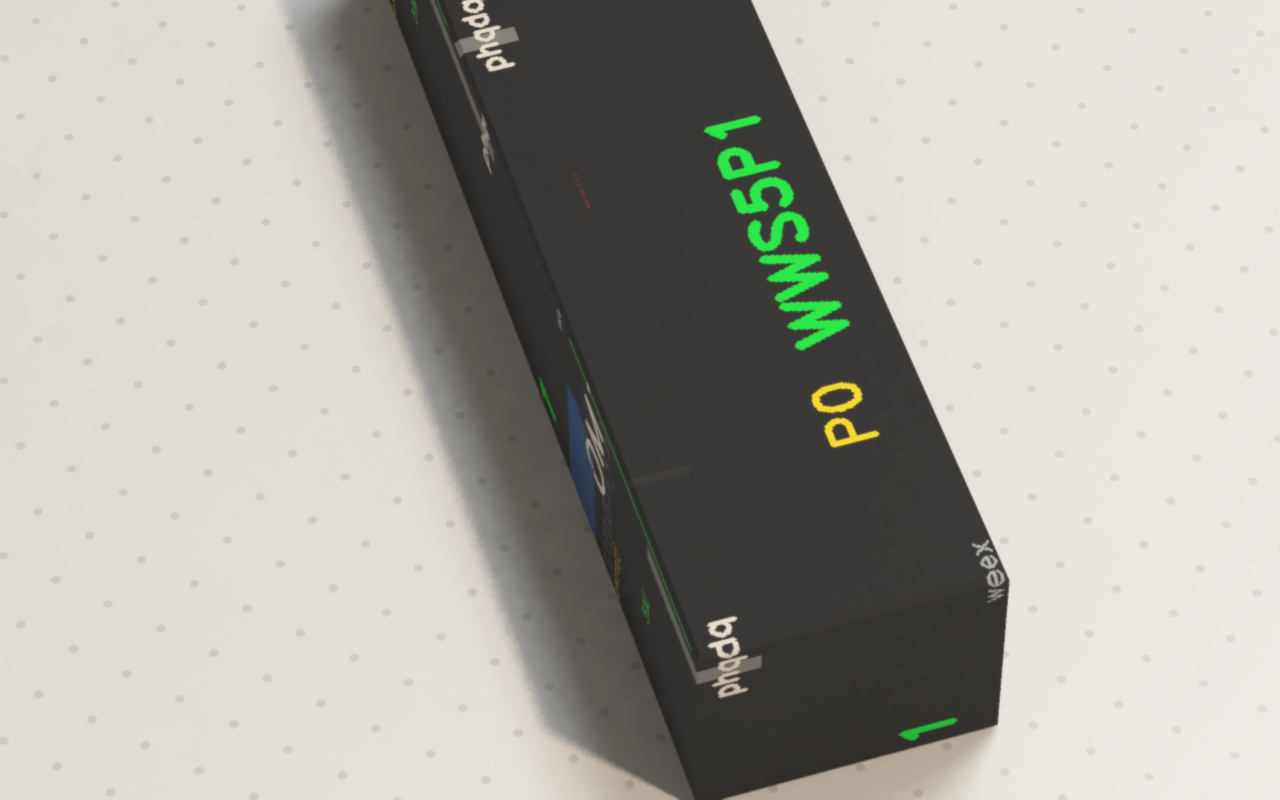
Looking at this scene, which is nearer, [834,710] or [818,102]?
[834,710]

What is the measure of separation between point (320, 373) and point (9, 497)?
5.6cm

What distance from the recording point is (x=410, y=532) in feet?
2.60

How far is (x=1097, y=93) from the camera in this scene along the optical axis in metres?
0.85

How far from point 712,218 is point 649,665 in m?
0.07

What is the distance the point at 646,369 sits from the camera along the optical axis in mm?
762

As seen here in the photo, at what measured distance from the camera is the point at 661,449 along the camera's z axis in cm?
75.2

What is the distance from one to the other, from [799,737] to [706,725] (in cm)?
1.8

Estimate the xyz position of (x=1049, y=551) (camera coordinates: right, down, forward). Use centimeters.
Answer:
(6.6, 2.5, 78.9)

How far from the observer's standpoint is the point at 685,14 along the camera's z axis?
31.82 inches

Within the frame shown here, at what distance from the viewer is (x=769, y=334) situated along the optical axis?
0.77 metres

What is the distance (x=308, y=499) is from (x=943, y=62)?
0.14 metres

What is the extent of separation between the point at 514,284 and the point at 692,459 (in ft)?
0.23

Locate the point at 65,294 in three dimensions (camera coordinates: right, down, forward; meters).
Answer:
(-0.097, -0.018, 0.825)

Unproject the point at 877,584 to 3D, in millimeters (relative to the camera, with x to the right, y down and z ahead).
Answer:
(36, 28, 736)

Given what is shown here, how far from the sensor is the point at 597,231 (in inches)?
30.69

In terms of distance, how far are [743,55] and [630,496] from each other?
0.09 m

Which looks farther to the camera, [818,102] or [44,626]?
[818,102]

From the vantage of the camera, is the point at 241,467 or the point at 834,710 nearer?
the point at 834,710

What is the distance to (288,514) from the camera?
796mm

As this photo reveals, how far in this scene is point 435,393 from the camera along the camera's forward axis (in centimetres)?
81.1
